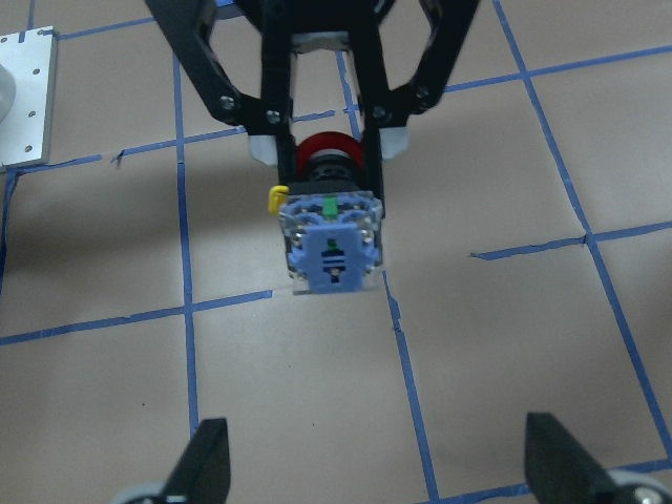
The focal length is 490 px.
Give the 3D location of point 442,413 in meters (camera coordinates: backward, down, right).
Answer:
(-0.512, 0.169, 0.109)

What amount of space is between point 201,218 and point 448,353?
34.6 centimetres

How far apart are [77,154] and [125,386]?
0.340m

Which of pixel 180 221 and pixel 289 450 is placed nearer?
pixel 289 450

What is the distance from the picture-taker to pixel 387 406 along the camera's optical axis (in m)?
0.520

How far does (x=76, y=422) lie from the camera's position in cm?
54.6

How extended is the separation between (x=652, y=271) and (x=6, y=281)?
2.554ft

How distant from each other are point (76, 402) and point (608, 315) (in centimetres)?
60.3

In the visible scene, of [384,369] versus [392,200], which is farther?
[392,200]

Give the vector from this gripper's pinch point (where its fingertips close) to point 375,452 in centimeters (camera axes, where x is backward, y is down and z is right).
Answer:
(-34.5, 14.9, 2.7)

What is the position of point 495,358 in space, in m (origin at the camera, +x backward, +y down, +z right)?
(-0.527, 0.115, 0.169)

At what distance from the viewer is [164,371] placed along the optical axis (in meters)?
0.558

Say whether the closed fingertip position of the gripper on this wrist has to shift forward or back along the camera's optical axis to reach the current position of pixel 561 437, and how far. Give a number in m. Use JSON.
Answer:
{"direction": "back", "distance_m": 0.032}

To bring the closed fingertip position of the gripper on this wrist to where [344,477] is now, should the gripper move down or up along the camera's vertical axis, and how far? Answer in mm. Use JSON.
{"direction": "down", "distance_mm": 173}

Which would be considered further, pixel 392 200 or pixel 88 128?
pixel 88 128

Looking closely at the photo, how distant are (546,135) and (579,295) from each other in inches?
8.29

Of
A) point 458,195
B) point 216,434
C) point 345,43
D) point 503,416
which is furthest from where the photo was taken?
point 458,195

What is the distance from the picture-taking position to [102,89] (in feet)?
2.368

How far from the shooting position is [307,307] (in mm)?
569

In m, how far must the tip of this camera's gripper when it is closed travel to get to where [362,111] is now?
0.130

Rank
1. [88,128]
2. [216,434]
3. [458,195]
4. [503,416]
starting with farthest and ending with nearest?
[88,128], [458,195], [503,416], [216,434]

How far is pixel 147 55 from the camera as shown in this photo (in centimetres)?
73.7

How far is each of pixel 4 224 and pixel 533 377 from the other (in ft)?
2.265

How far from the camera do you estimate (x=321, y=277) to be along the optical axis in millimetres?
179

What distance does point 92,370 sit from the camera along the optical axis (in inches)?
22.32

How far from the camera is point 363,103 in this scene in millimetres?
209

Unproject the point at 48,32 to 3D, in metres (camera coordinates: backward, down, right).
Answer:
(-0.762, -0.346, -0.455)
